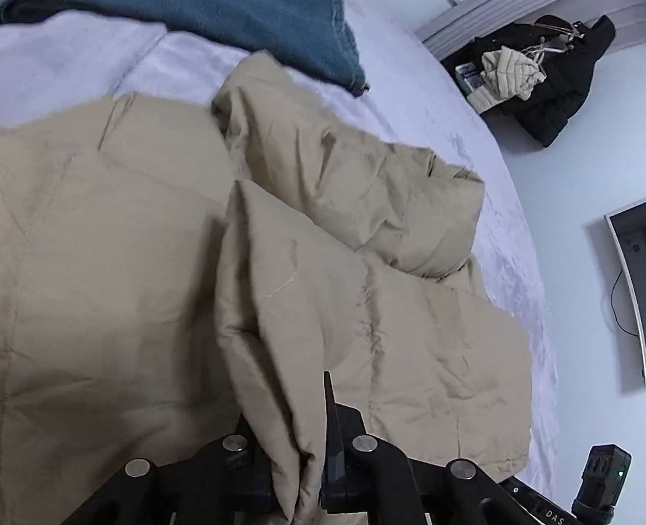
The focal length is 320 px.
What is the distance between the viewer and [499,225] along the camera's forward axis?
60.1 centimetres

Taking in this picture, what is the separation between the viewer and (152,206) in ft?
0.367

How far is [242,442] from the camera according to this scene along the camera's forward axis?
0.229 ft

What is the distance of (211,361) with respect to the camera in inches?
4.22

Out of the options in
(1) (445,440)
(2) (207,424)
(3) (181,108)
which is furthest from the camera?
(1) (445,440)

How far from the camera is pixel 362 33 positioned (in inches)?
21.61

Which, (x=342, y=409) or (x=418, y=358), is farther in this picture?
(x=418, y=358)

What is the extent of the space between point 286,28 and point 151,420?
37.3 centimetres

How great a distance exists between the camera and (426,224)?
0.217m

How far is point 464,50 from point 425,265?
5.622 feet

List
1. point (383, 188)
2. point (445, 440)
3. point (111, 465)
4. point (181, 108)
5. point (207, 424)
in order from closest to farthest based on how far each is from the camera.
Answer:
point (111, 465), point (207, 424), point (181, 108), point (445, 440), point (383, 188)

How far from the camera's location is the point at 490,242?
48.0 cm

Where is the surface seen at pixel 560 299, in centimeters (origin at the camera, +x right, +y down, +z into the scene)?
(107.7, 12.8, 113.2)

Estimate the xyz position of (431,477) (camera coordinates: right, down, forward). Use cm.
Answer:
(2.8, 5.2, 6.2)

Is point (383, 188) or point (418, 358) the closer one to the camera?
point (418, 358)

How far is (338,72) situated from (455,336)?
30.3 cm

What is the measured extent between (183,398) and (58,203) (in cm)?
9.0

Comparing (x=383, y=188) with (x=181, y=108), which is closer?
(x=181, y=108)

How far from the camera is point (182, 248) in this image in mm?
113

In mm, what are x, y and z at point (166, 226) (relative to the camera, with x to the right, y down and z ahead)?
(-61, -15, 113)

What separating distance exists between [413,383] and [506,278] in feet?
1.384

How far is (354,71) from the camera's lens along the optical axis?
12.96 inches

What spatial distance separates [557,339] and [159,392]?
1503 mm
